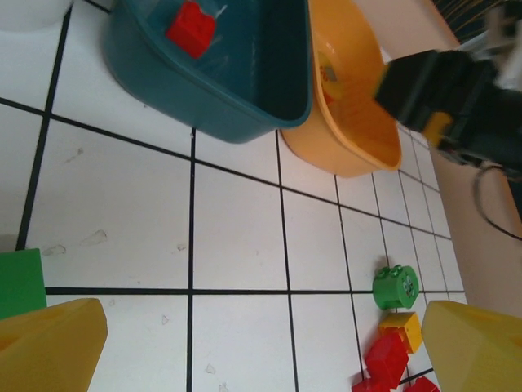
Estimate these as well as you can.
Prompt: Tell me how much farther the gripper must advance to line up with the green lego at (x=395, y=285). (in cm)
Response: About 21.4 cm, forward only.

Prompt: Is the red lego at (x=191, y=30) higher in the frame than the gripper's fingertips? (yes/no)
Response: Yes.

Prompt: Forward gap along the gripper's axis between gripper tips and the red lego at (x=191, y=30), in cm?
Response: About 22.6 cm, forward only.

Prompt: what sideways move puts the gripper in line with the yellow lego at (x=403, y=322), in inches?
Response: 6.2 in to the right.

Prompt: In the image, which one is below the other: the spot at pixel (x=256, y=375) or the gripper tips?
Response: In the image, the spot at pixel (x=256, y=375) is below the gripper tips.

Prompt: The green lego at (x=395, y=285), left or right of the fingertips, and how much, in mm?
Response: About 152 mm to the right, I think.

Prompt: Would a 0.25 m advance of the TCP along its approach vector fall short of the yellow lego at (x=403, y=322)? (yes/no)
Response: No

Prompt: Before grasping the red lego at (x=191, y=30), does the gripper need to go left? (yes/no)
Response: Yes

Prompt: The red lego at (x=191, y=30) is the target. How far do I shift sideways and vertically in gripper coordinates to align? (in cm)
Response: The gripper should go 5.8 cm to the left and 7.8 cm up.

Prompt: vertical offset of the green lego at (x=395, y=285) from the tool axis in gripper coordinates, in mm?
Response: Shift 178 mm down.

